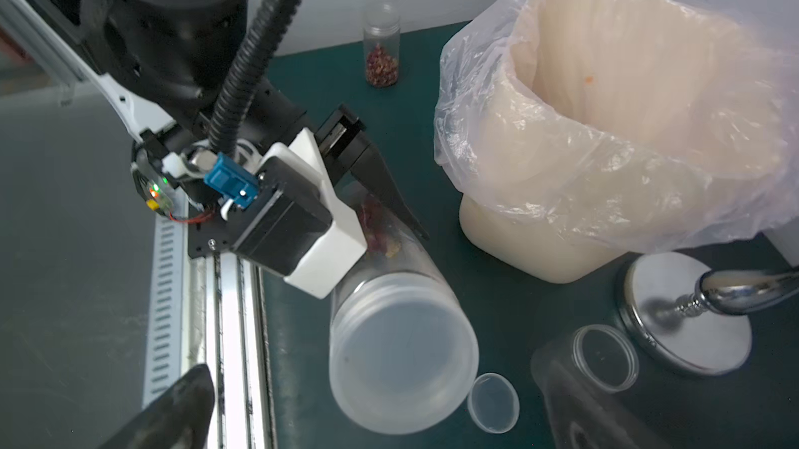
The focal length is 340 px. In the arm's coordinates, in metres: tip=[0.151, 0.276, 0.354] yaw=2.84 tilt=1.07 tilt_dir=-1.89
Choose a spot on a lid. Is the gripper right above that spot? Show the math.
Lid: pixel (494, 399)
Where the gripper would land: (377, 395)
Gap right in the picture ≈ 0.144 m
Gap up in the picture ≈ 0.027 m
Picture right, in the arm's axes = (cos(yaw), sin(yaw)) = (cos(2.84), sin(2.84)) = (-0.955, 0.297)
Picture up, in the arm's axes = (-sin(yaw), cos(yaw)) = (-0.297, -0.955)
Move = gap right × picture right + gap up × picture up = 0.144 × (-0.955, 0.297) + 0.027 × (-0.297, -0.955) = (-0.146, 0.017) m
New position = tip + move = (0.151, 0.276) + (-0.146, 0.017) = (0.005, 0.293) m
Length of the move = √((-0.146)² + 0.017²) = 0.147 m
Lined up (within 0.02 m)? 0.147 ≥ 0.02, so no
